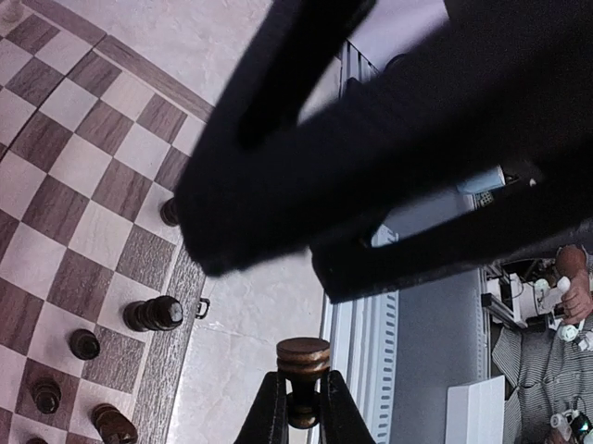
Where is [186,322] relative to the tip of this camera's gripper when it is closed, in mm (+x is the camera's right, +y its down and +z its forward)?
(-67, 8, 86)

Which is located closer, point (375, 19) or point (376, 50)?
point (375, 19)

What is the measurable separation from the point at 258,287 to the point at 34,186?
0.176m

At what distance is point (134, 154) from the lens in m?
0.183

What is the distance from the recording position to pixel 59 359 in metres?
0.122

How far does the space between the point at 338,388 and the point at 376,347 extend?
28.0cm

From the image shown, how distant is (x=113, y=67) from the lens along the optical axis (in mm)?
182

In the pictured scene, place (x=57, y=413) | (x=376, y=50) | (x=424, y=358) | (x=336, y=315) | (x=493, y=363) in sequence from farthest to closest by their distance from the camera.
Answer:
(x=493, y=363), (x=376, y=50), (x=424, y=358), (x=336, y=315), (x=57, y=413)

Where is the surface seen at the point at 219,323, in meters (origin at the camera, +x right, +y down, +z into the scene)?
(-0.056, 0.072, 0.221)

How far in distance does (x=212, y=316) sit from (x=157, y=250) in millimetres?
67

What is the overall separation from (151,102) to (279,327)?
0.648 ft

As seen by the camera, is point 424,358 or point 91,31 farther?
point 424,358

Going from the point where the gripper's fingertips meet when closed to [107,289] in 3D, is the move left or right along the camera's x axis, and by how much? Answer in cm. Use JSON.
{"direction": "left", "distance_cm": 10.3}

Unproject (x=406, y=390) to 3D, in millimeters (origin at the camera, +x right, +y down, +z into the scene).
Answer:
(135, 209, 355)

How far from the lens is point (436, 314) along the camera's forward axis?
461 millimetres

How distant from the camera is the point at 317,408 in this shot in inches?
3.35

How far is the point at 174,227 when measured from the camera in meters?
0.192

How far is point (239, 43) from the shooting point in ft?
1.047

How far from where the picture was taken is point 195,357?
0.658 feet

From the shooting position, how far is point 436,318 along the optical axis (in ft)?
1.499

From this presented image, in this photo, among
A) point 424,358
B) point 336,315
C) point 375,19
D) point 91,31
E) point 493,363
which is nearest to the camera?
point 91,31

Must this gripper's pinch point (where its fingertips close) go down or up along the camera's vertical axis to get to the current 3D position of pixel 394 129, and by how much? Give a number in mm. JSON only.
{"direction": "up", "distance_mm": 61}

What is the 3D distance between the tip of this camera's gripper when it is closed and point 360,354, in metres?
0.245

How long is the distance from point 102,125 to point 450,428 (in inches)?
22.24

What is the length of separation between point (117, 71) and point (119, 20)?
8.8 centimetres

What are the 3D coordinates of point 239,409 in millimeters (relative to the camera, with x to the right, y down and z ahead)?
(-42, 136, 210)
